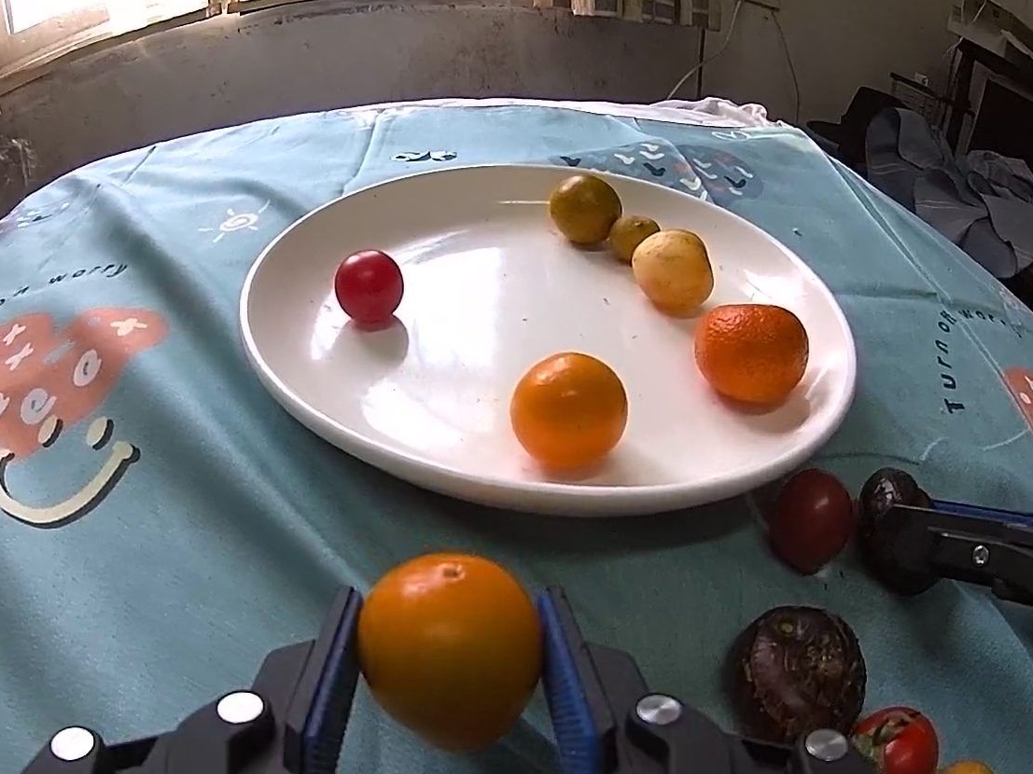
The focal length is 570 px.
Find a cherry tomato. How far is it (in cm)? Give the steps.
Pixel: (366, 282)
Endpoints: (334, 287), (403, 287)
Size in the image = 403 − 334 = 69 px
Actual size ≈ 2.8 cm
Distance from the camera = focal length × actual size ÷ size in the image = 570 × 2.8 ÷ 69 = 23.1 cm
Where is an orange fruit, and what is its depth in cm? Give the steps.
Pixel: (449, 627)
Endpoints: (368, 592), (529, 696)
Size in the image = √((529 − 368)² + (696 − 592)²) = 192 px
Actual size ≈ 3.7 cm
Distance from the camera = focal length × actual size ÷ size in the image = 570 × 3.7 ÷ 192 = 11.0 cm
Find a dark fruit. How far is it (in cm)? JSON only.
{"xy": [802, 672], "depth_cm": 11.6}
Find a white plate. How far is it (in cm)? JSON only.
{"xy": [501, 294], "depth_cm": 25.5}
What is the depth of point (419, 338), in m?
0.234
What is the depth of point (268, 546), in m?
0.163
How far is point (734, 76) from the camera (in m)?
0.900
